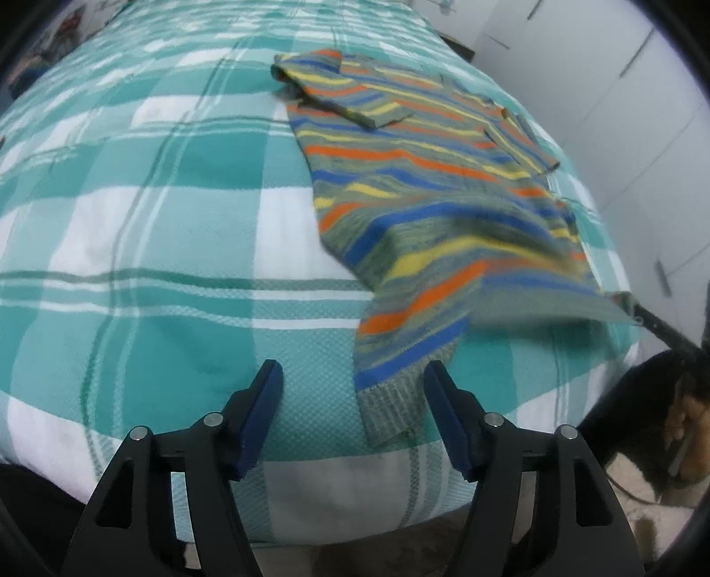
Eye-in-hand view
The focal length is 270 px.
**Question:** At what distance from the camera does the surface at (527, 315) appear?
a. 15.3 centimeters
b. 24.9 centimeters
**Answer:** a. 15.3 centimeters

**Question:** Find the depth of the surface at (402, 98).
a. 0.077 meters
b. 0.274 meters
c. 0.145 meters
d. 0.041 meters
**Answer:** b. 0.274 meters

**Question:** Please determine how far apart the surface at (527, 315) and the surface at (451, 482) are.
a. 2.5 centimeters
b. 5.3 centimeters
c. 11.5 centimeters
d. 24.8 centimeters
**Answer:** c. 11.5 centimeters

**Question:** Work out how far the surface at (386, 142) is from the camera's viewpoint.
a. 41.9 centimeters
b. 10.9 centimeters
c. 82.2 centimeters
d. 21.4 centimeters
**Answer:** d. 21.4 centimeters

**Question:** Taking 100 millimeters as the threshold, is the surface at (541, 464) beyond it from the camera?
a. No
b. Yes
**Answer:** a. No

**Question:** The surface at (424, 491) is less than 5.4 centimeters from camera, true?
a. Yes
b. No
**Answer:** b. No

